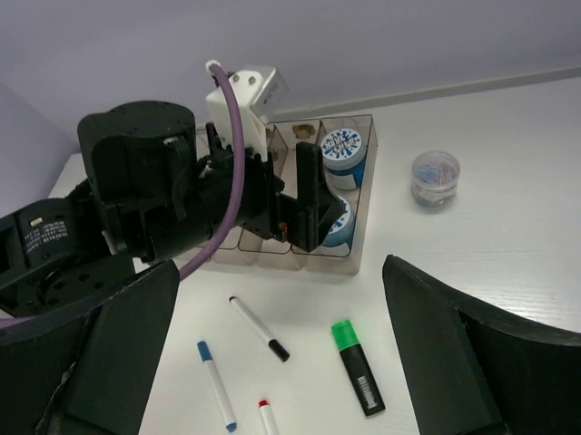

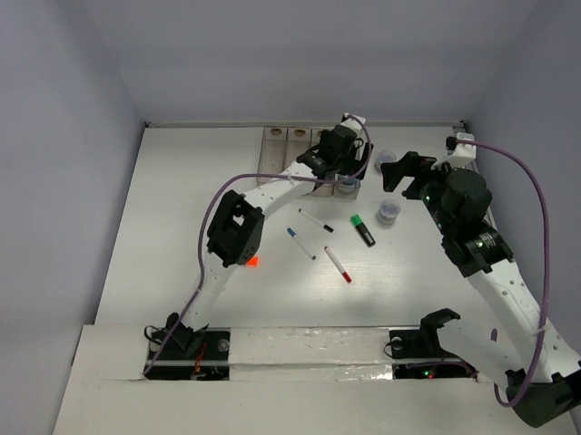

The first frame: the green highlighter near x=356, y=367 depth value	40.4 cm
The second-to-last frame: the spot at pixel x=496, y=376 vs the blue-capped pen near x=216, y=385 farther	the blue-capped pen near x=216, y=385
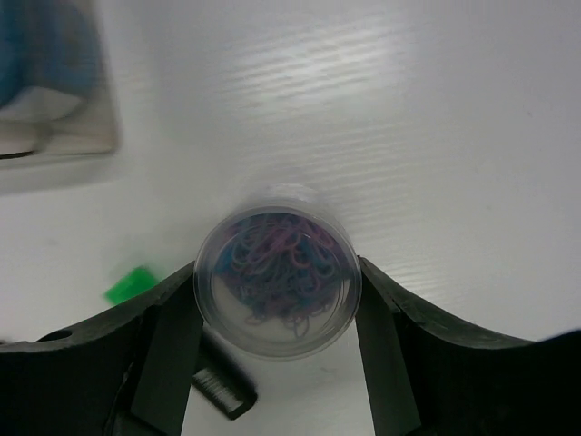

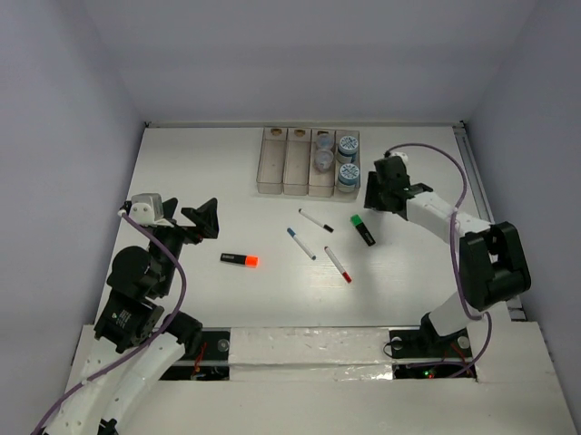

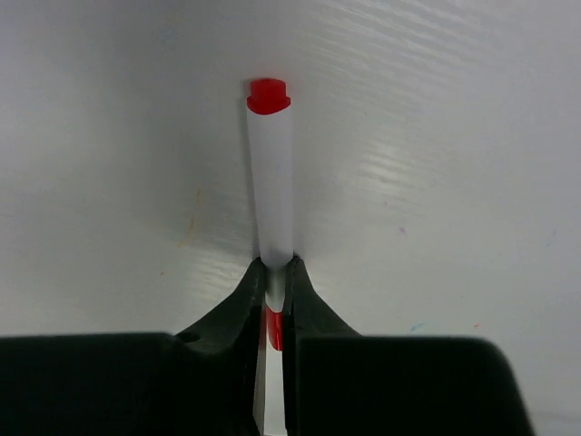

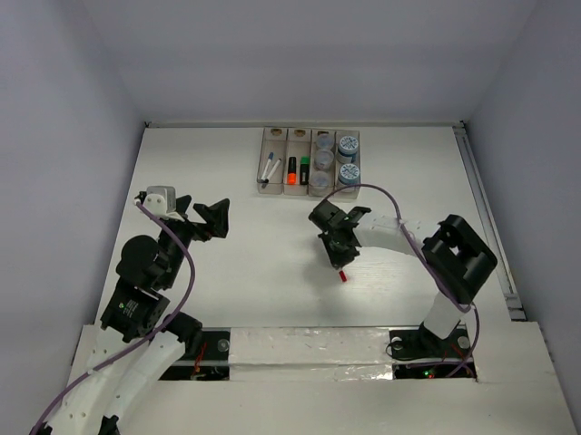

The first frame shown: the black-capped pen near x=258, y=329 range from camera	47.7 cm
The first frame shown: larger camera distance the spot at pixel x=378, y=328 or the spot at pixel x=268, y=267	the spot at pixel x=268, y=267
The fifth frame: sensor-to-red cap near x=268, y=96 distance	9.9 cm
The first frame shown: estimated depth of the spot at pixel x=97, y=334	8.9 cm
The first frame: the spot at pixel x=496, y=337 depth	6.8 cm
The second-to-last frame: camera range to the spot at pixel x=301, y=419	3.0 cm
